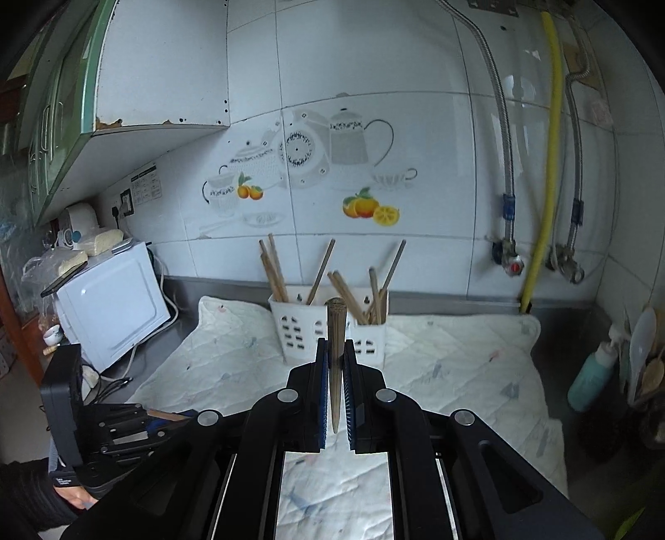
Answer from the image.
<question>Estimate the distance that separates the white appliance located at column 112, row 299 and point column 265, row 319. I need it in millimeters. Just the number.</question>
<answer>413</answer>
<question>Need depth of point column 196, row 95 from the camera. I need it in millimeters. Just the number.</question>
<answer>322</answer>
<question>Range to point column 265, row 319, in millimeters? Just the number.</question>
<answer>560</answer>
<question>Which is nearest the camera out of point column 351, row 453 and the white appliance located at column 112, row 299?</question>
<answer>point column 351, row 453</answer>
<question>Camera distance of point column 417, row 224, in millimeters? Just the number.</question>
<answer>412</answer>
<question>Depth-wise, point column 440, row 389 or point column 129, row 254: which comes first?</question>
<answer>point column 440, row 389</answer>
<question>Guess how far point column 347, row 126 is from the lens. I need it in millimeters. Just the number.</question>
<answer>372</answer>
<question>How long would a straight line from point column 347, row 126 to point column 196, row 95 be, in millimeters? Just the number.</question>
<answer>286</answer>
